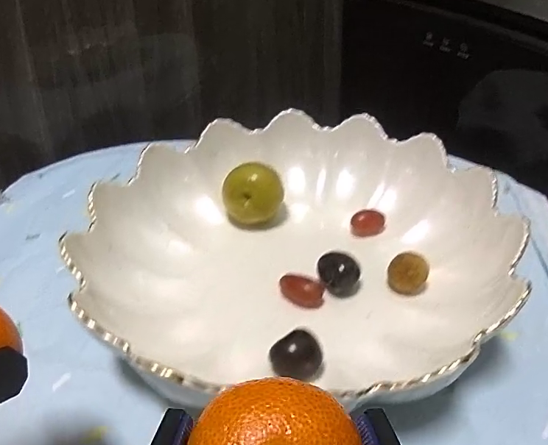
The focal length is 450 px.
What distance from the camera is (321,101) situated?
75.5cm

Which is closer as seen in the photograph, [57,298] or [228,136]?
[57,298]

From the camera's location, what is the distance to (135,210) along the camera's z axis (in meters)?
0.33

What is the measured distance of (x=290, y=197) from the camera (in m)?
0.38

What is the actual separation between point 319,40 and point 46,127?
16.97 inches

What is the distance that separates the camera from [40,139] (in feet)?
1.79

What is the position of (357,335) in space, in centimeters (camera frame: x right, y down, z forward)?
(5.1, 6.7, 26.4)

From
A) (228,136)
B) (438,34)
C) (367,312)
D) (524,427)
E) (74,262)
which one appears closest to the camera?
(524,427)

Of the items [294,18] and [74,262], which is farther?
[294,18]

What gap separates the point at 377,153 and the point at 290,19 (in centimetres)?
38.7

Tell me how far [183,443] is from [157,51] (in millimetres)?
573

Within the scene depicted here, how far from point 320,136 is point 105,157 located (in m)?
0.26

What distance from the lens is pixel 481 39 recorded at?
1.472 feet

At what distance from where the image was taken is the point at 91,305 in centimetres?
22.2

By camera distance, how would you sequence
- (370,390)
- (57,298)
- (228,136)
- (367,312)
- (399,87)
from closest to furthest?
(370,390) < (367,312) < (57,298) < (228,136) < (399,87)

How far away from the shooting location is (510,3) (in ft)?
1.29

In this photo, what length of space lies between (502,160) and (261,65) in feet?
1.23

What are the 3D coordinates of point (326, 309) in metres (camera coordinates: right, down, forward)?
(0.034, 0.055, 0.284)

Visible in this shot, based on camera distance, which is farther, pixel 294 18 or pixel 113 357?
pixel 294 18

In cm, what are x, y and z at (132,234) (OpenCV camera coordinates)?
(-10.2, 0.7, 31.8)

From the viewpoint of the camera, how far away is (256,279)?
1.024 ft

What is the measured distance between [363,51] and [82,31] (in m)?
0.39

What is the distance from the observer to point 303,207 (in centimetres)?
37.2
